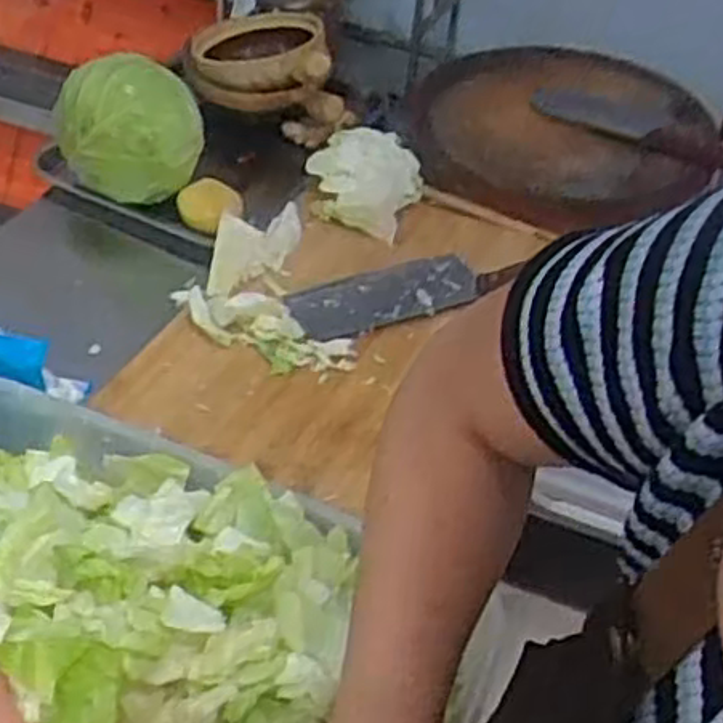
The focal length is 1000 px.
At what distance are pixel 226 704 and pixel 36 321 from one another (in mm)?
609

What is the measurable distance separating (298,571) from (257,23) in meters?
0.919

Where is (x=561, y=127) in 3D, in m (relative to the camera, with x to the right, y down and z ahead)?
(0.242, -0.283, 1.230)

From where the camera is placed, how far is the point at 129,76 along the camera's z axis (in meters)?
1.028

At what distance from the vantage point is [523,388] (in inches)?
15.74

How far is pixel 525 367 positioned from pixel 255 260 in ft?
2.105

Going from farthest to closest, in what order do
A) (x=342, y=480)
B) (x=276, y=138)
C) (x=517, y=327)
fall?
(x=276, y=138) → (x=342, y=480) → (x=517, y=327)

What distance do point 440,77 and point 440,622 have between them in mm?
975

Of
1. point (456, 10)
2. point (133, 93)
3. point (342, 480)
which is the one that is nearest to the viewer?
point (342, 480)

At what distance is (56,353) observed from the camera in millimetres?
1033

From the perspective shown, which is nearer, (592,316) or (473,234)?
(592,316)

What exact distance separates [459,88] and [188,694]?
93.8 centimetres

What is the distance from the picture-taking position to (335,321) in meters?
0.958

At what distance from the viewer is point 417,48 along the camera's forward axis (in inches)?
56.16

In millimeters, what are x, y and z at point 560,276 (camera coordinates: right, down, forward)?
(76, -32, 385)

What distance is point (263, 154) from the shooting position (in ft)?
3.938

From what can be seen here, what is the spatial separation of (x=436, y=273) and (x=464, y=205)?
13.7 centimetres

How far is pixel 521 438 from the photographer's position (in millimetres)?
453

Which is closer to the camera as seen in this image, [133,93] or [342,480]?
[342,480]

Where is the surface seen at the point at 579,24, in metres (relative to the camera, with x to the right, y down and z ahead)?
(0.322, -0.498, 1.509)

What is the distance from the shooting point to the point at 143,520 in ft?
2.023

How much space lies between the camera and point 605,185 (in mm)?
1184

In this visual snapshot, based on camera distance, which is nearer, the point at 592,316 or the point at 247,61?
the point at 592,316
